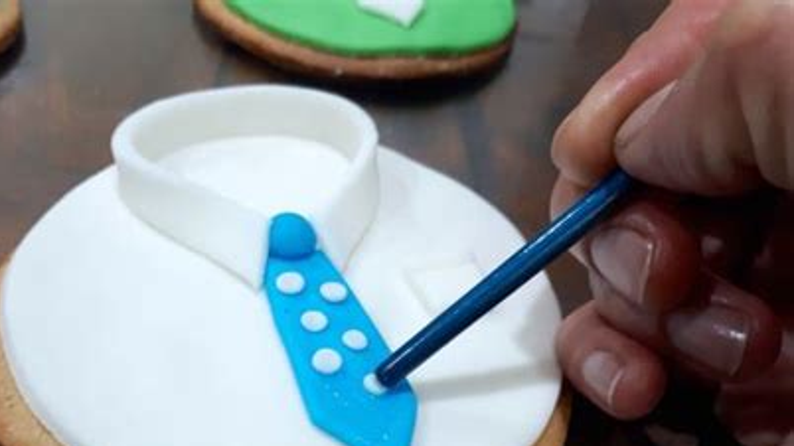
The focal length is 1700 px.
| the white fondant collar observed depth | 28.6 cm |
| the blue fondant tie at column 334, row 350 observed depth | 27.2 cm |
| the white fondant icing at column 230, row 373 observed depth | 27.1 cm |
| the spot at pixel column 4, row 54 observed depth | 37.4 cm |
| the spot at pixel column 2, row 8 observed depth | 37.7 cm |
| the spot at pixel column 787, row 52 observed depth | 21.8 cm |
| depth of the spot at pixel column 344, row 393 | 26.7 cm |
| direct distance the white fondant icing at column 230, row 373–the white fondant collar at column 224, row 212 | 3.1 cm |
